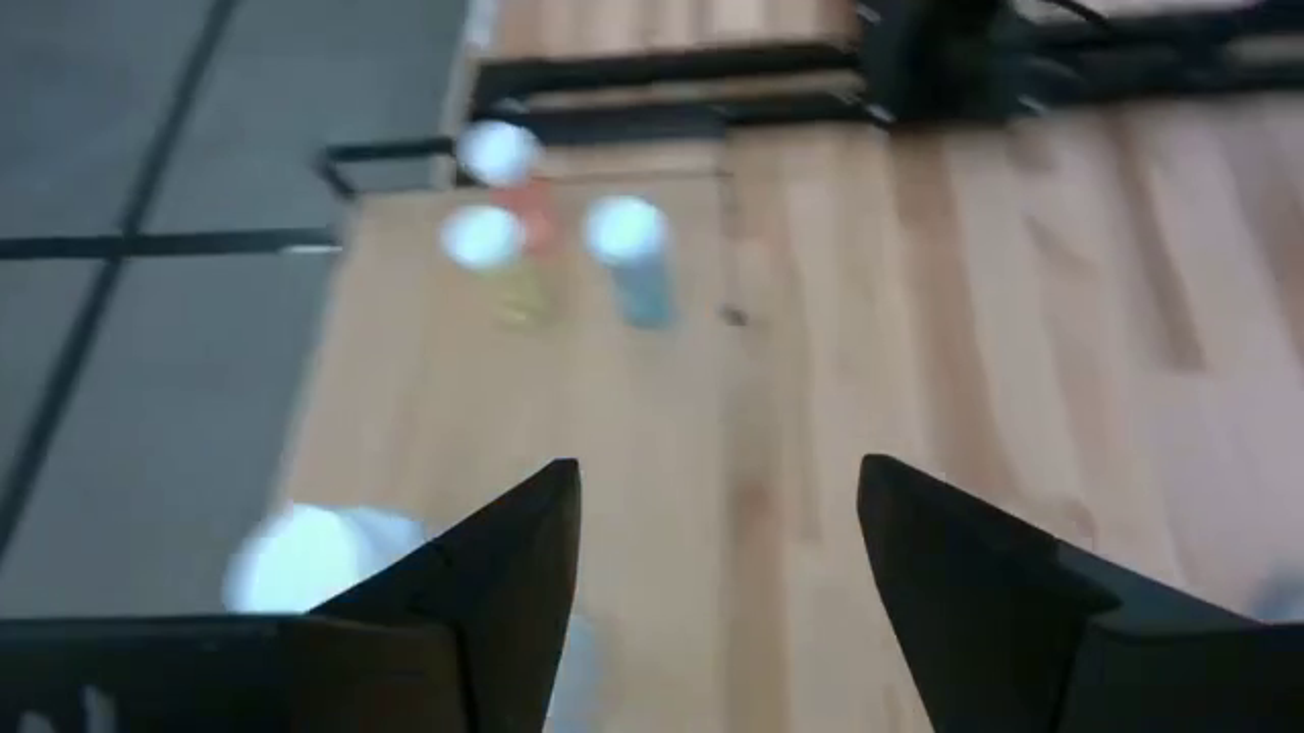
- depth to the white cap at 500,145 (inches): 10.7
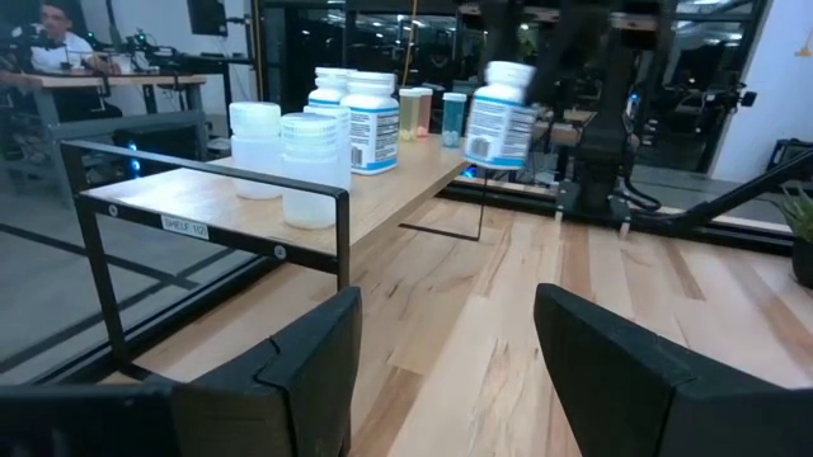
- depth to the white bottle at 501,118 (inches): 13.2
